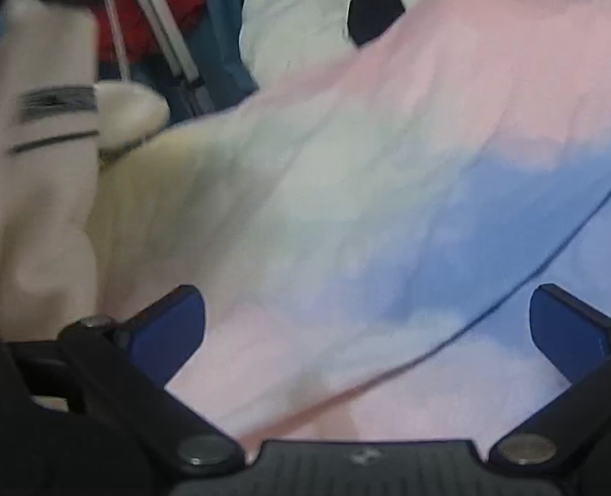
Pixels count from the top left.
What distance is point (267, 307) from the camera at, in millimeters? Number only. 286
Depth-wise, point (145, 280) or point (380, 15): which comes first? point (145, 280)
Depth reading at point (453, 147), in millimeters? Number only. 315
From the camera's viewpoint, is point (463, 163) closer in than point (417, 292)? Nope
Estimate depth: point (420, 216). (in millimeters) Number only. 287
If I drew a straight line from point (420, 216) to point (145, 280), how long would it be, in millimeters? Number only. 176
